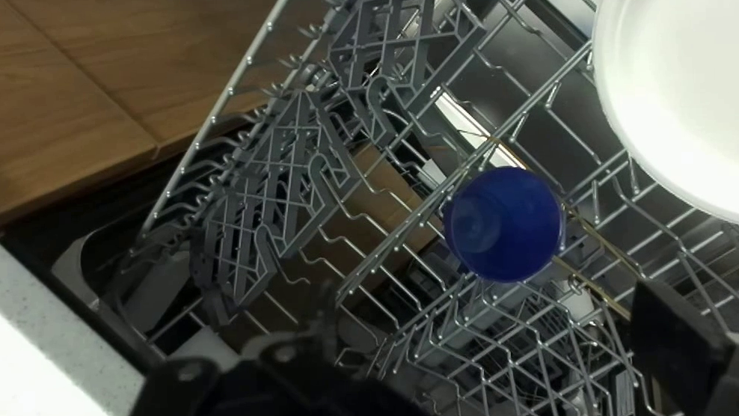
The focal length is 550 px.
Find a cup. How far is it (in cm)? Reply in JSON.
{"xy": [503, 224], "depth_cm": 37.7}
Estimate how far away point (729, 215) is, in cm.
30.0
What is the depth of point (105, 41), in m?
0.495
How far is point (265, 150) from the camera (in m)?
0.399
